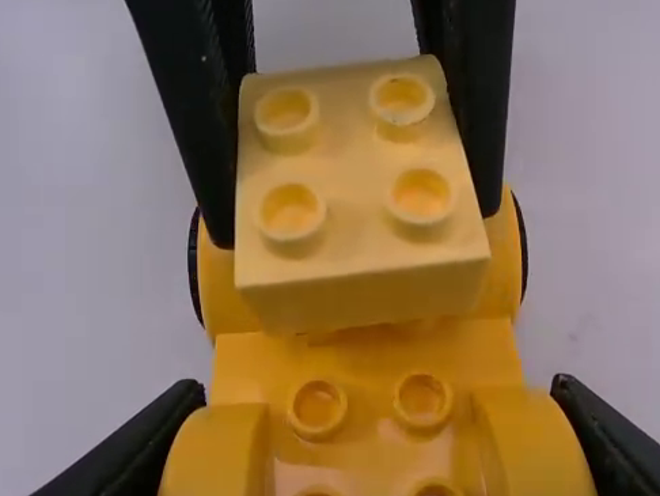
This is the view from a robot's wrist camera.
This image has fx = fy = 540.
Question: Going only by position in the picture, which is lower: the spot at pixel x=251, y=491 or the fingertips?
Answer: the spot at pixel x=251, y=491

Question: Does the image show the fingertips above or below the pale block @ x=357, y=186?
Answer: below

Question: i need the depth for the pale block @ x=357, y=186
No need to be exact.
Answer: 74 mm

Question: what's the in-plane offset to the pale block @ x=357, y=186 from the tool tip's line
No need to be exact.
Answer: 3 mm left, 44 mm up

